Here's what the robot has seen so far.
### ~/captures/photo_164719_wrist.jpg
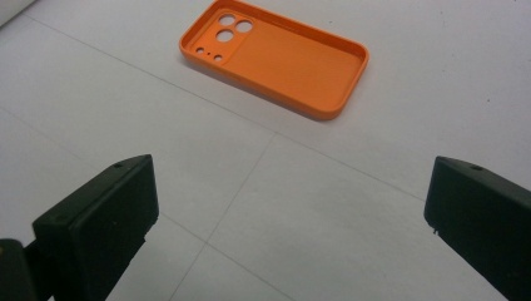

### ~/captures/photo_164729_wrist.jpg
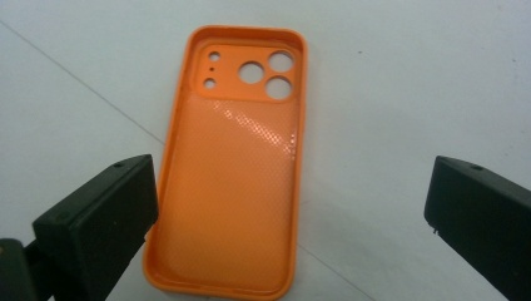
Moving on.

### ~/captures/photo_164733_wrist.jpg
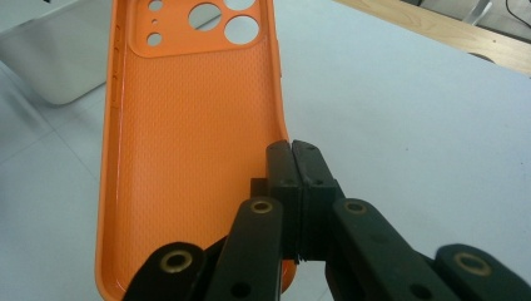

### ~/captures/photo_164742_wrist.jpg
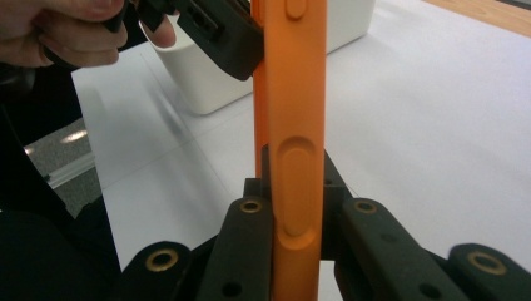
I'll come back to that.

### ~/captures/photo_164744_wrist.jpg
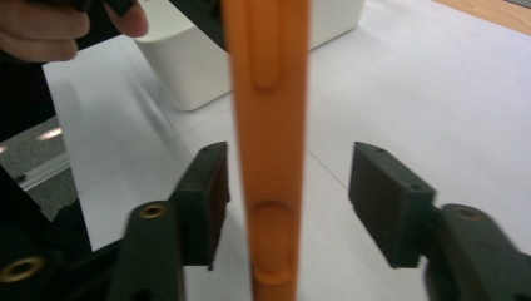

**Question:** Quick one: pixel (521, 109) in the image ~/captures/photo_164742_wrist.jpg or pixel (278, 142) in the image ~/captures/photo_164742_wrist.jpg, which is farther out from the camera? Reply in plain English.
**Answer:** That's pixel (521, 109) in the image ~/captures/photo_164742_wrist.jpg.

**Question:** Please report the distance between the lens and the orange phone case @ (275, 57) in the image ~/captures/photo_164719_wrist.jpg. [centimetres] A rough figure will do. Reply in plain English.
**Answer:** That's 24 cm.

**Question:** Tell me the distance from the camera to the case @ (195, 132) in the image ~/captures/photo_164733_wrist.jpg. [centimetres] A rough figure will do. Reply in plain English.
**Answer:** Looks like 11 cm.

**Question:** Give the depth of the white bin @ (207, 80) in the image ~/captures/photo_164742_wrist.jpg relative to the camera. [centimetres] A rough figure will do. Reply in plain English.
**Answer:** Approximately 28 cm.

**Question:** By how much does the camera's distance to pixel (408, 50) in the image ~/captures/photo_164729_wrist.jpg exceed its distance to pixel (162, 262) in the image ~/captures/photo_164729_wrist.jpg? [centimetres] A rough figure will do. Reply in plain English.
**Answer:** Just about 4 cm.

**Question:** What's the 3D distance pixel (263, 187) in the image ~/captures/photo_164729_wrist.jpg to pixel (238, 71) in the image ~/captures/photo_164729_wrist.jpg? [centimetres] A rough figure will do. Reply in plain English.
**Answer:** Approximately 8 cm.

